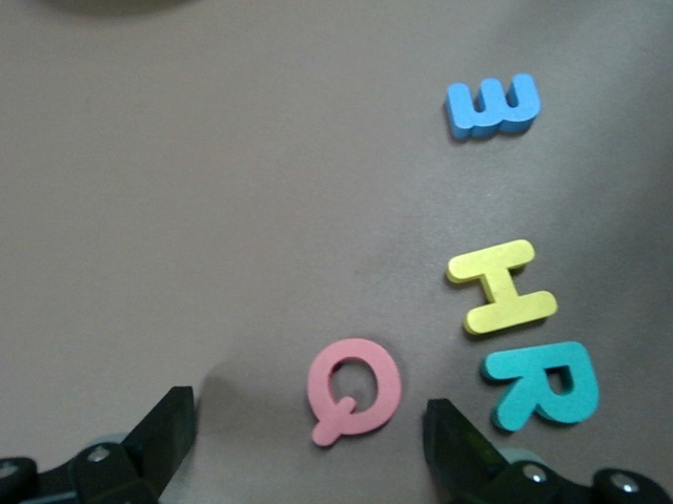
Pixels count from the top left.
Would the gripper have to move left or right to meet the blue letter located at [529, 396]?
right

